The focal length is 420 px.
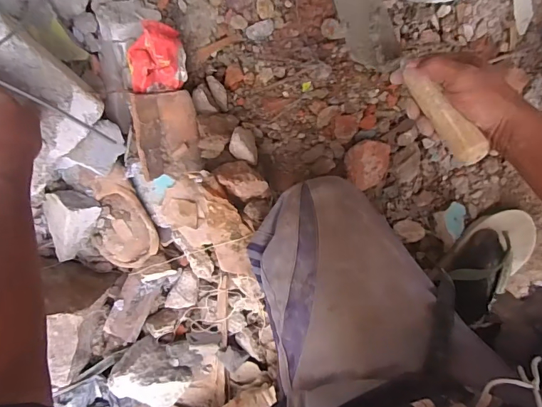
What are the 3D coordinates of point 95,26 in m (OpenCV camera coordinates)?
(-0.242, -0.243, 0.579)

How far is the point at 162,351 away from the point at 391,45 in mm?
546

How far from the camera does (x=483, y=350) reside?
1.506 feet

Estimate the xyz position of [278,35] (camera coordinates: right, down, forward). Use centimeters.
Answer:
(1.2, -24.6, 61.9)

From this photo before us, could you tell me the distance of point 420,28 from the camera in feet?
1.96

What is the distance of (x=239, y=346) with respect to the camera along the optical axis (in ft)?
2.27

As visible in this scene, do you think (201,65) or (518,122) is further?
(201,65)

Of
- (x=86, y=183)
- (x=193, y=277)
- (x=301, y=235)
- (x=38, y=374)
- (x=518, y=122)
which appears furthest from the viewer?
(x=193, y=277)

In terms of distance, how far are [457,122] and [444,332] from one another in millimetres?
227

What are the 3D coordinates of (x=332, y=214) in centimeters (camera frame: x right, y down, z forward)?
(7.6, 1.4, 51.8)

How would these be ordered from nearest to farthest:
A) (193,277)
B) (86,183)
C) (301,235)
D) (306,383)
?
(306,383)
(301,235)
(86,183)
(193,277)

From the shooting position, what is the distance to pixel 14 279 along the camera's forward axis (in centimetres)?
33.9

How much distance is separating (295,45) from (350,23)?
159mm

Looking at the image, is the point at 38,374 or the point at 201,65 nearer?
the point at 38,374

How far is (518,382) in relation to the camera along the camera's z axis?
1.362 feet

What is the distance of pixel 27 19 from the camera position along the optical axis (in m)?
0.56

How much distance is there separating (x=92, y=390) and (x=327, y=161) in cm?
50.5

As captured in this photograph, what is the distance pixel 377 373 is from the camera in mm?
436

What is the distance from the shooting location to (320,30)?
2.055ft

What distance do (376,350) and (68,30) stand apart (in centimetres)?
56.2

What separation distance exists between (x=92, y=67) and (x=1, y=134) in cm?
22.4

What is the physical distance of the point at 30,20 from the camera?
22.42 inches

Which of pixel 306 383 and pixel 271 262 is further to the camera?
pixel 271 262
